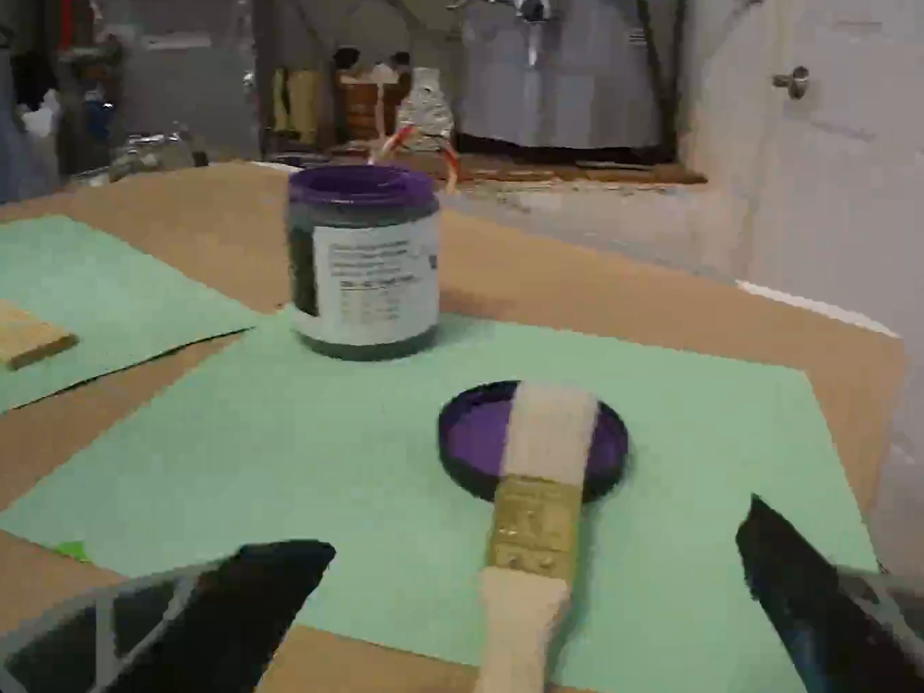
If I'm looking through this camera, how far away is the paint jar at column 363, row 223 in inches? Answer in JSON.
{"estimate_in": 11.3}
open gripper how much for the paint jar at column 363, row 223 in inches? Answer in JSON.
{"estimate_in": 2.6}
